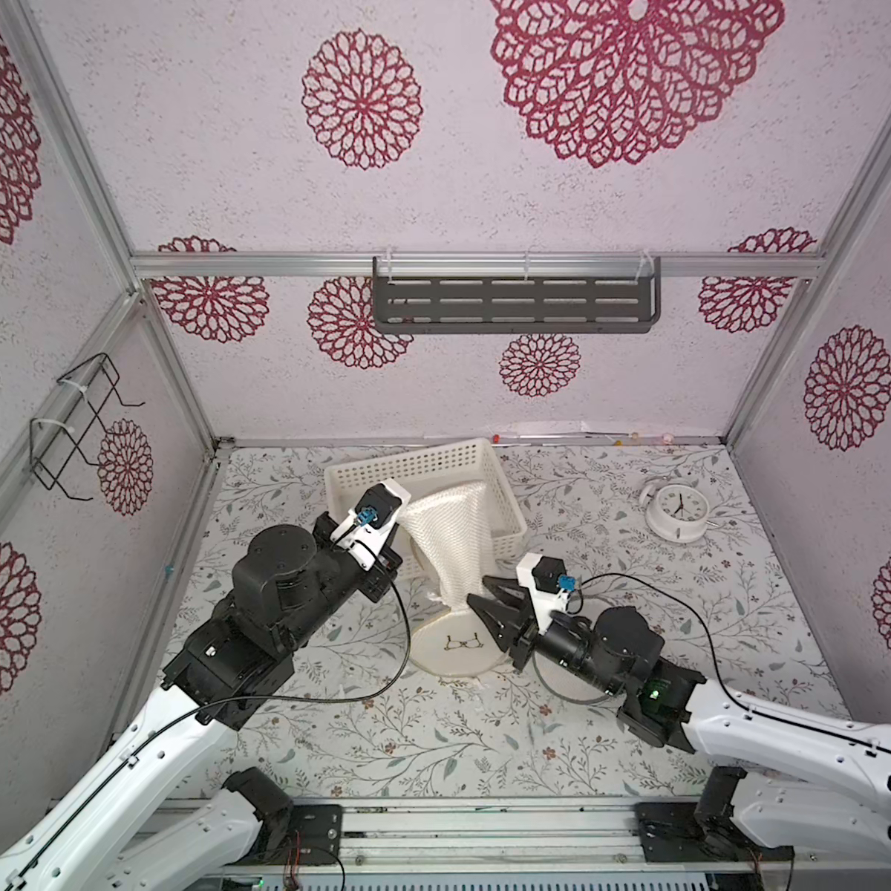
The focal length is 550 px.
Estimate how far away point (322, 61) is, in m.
0.750
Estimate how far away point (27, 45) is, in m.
0.705
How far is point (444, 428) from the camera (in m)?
1.258
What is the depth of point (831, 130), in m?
0.817
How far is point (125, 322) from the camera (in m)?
0.911
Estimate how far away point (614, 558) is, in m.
1.043
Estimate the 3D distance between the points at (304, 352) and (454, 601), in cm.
65.2
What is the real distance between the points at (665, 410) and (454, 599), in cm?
79.6
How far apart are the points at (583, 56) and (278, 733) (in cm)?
106.3
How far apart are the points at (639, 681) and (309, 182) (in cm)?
85.6
